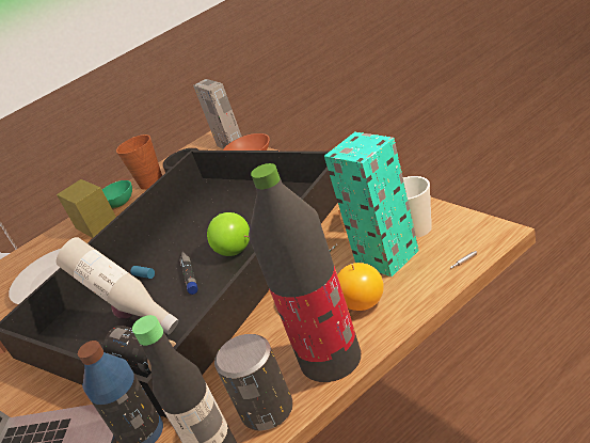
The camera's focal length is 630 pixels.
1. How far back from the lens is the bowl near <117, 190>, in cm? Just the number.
151.9
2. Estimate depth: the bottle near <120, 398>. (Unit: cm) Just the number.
78.5
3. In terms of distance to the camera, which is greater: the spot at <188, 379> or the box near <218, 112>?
box near <218, 112>
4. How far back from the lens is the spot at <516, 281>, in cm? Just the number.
183.6
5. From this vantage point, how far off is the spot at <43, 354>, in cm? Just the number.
99.1
